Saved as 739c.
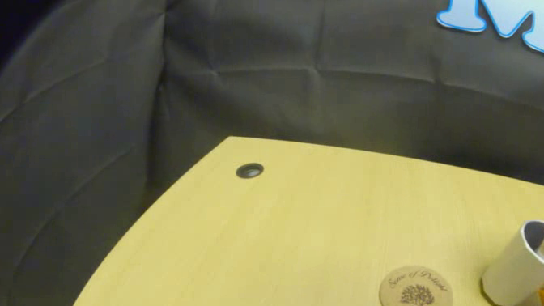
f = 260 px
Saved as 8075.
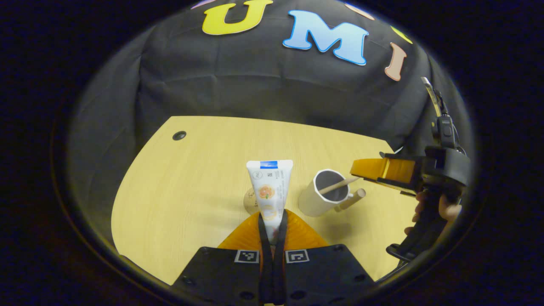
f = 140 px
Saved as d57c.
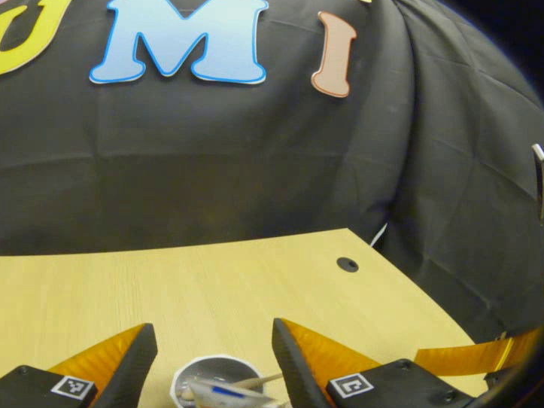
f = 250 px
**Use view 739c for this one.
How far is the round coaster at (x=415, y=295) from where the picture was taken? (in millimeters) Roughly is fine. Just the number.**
236

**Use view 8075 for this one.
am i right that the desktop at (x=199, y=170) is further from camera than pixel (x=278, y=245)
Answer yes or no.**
Yes.

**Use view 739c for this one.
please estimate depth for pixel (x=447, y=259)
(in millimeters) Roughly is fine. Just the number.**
278

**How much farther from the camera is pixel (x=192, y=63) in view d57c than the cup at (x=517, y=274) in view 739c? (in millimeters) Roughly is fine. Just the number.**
313

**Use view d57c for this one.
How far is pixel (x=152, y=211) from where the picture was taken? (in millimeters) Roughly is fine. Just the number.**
574

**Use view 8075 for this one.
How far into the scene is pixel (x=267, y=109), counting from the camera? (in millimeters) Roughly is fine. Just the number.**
737

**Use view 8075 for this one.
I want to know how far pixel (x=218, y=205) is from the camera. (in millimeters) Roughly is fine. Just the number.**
303

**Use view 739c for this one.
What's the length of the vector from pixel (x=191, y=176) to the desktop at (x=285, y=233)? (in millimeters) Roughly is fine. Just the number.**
303

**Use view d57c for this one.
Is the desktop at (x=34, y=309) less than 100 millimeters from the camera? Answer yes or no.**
No.

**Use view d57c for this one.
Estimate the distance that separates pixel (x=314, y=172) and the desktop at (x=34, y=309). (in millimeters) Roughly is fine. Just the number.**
816

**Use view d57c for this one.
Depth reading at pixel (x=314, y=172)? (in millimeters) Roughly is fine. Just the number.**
760

